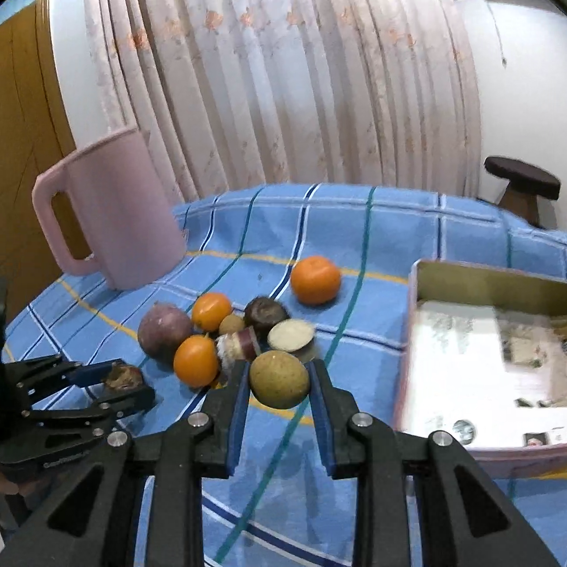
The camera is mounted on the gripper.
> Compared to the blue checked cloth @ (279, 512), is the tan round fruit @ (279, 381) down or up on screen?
up
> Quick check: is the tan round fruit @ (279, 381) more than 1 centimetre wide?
Yes
